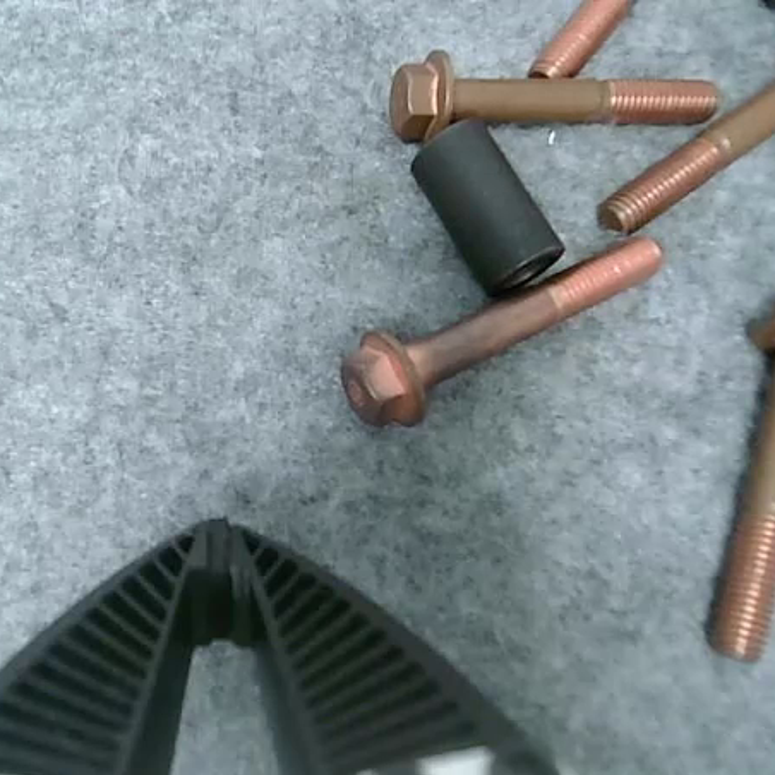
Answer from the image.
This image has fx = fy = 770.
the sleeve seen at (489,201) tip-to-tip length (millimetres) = 36
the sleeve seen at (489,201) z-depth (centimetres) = 15.9
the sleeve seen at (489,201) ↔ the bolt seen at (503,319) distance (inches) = 1.0
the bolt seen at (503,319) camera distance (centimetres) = 15.8
